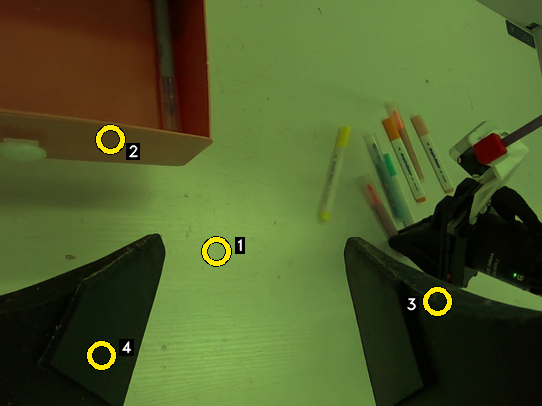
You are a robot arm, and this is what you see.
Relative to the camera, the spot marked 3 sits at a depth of 7 cm.
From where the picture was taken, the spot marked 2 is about 17 cm away.
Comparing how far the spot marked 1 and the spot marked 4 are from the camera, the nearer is the spot marked 4.
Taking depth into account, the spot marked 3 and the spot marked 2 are 16 cm apart.
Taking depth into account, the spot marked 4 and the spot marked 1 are 22 cm apart.
